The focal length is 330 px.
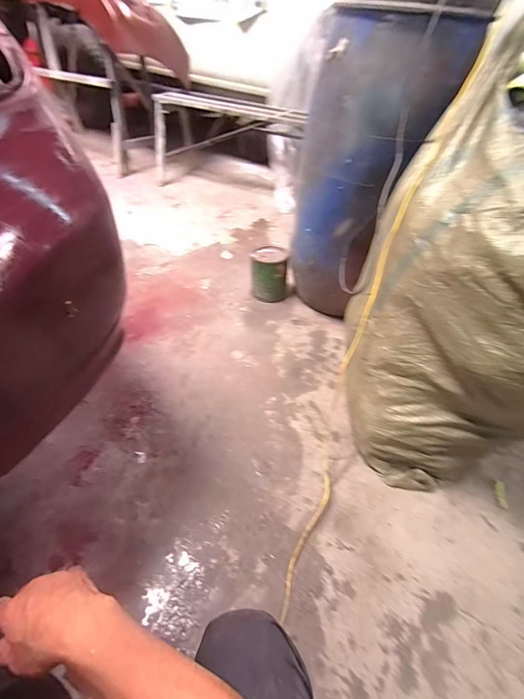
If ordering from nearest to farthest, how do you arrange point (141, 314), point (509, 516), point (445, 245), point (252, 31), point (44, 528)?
point (445, 245)
point (44, 528)
point (509, 516)
point (141, 314)
point (252, 31)

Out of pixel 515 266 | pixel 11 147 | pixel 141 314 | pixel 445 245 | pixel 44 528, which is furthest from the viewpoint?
pixel 141 314

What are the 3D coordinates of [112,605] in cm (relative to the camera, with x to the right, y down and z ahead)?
(-15.8, 27.1, 35.1)

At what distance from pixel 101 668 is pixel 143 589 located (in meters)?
0.47

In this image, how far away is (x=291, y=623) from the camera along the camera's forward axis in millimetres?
673

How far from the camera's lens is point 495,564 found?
2.618ft

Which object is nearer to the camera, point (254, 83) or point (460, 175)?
point (460, 175)

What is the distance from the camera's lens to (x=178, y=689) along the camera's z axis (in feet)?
0.99

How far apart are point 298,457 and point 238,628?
22.77 inches

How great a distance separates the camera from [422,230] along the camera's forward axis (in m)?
0.74

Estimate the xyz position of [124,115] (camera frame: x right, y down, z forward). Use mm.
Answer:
(-858, -1461, 2072)

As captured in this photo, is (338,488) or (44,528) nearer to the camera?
(44,528)

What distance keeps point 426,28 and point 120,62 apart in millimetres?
1869

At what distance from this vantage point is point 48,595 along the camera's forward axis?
0.35 meters

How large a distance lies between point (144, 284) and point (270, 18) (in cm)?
149.7

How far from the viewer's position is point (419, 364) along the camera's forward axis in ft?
2.65

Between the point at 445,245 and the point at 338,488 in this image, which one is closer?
the point at 445,245

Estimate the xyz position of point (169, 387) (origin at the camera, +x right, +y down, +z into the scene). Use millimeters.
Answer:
(-306, 126, 1098)

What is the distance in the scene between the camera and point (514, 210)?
0.58m

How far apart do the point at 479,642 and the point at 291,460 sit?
53.4cm

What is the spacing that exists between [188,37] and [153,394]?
2.08 m

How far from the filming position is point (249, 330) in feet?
4.32

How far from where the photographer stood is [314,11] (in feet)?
5.24
